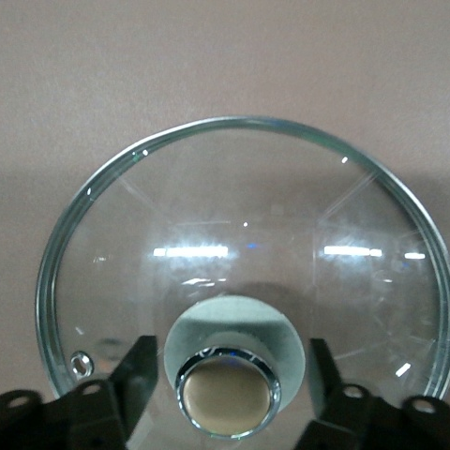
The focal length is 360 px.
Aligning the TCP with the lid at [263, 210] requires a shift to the right.
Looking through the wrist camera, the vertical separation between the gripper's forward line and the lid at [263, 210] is 6.9 centimeters up.
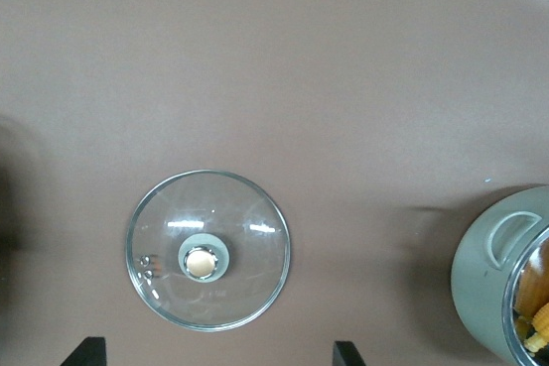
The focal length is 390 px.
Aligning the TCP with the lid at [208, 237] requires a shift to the left.
